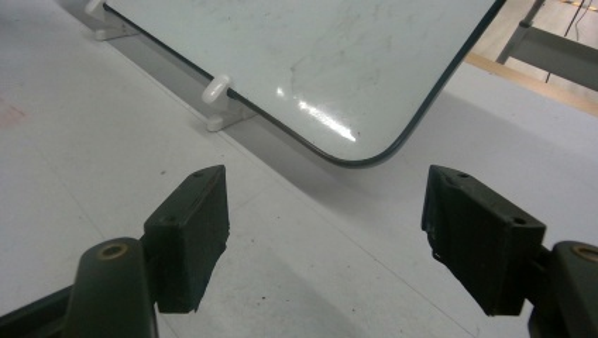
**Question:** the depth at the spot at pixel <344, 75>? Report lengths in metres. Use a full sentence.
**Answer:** From the viewpoint of this photo, the spot at pixel <344, 75> is 0.178 m away.

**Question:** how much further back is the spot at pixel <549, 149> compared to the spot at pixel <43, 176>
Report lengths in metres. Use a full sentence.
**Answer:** The extra depth of the spot at pixel <549, 149> over the spot at pixel <43, 176> is 0.086 m.

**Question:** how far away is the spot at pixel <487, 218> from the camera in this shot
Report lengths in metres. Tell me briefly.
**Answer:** The spot at pixel <487, 218> sits 0.073 m from the camera.

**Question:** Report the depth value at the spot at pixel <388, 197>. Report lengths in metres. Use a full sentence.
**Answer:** In camera coordinates, the spot at pixel <388, 197> has a depth of 0.196 m.

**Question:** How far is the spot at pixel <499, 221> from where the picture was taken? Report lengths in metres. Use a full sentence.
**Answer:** Measured from the camera, the spot at pixel <499, 221> is 0.069 m away.

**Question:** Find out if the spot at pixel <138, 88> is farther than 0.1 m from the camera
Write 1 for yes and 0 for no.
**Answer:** 1

